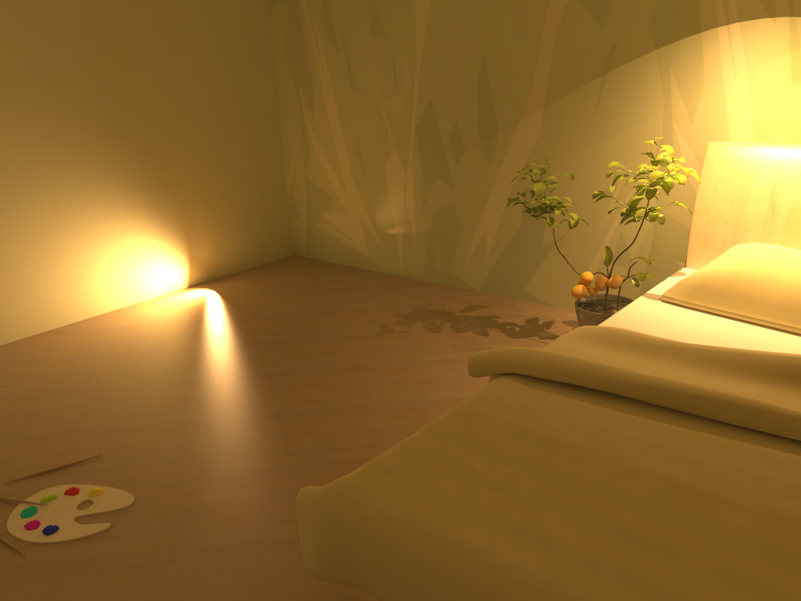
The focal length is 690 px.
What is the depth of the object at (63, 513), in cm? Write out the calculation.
Edges: (7, 522), (134, 499)
Actual size ≈ 40.5 cm
Size in pixels = √((134 - 7)² + (522 - 499)²) = 129 px
Distance = focal length × actual size / size in pixels = 690 × 40.5 / 129 = 216.6 cm
